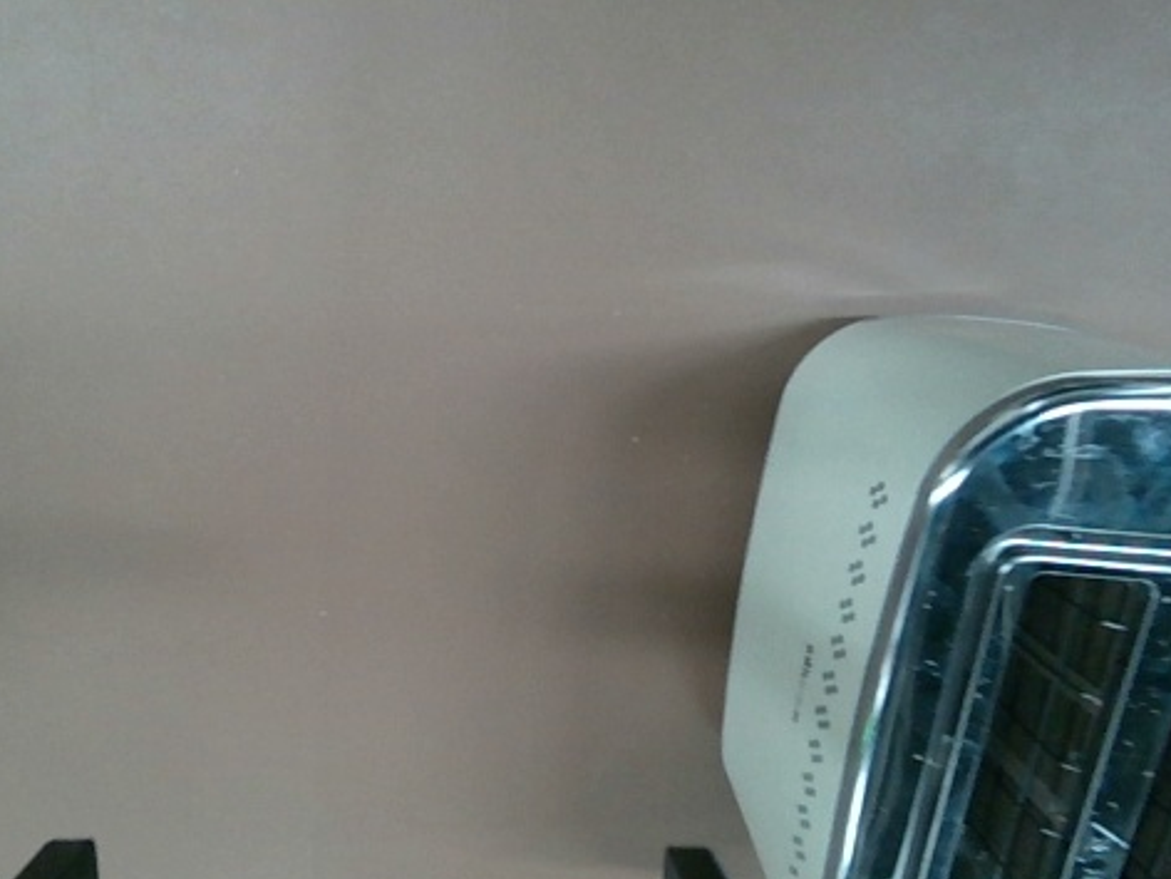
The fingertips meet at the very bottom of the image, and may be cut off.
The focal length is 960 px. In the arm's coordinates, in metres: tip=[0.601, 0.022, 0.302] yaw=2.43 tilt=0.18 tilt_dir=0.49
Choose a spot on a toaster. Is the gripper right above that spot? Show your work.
Toaster: pixel (983, 723)
Going straight down, the gripper lands at: (465, 464)
Error right in the picture ≈ 0.163 m
Error up in the picture ≈ -0.039 m
Picture right, in the arm's axes = (cos(yaw), sin(yaw)) = (cos(2.43), sin(2.43)) = (-0.757, 0.653)
Picture up, in the arm's axes = (-sin(yaw), cos(yaw)) = (-0.653, -0.757)
Move = error right * picture right + error up * picture up = 0.163 * (-0.757, 0.653) + (-0.039) * (-0.653, -0.757) = (-0.098, 0.136) m
New position = tip + move = (0.601, 0.022) + (-0.098, 0.136) = (0.503, 0.158) m
Distance to move = sqrt((-0.098)^2 + 0.136^2) = 0.168 m
Lined up (within 0.02 m)? 0.168 >= 0.02, so no
